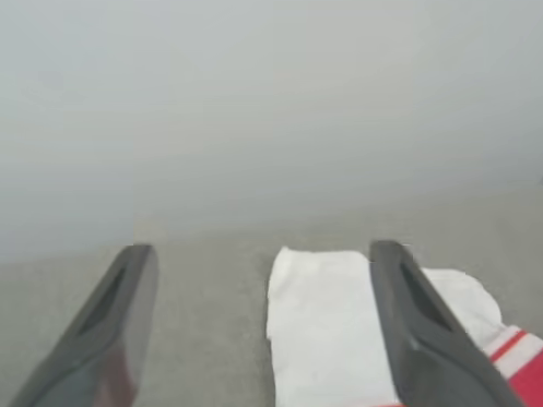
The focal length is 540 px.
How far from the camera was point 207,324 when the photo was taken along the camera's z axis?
11.71 inches

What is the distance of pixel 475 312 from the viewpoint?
12.74 inches

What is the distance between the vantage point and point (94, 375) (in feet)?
0.24

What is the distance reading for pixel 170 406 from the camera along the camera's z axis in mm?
261

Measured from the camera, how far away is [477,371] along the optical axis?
7.3cm

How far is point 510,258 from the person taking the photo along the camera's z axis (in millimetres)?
373

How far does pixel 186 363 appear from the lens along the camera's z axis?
0.911 ft

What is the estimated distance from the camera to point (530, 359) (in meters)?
0.30
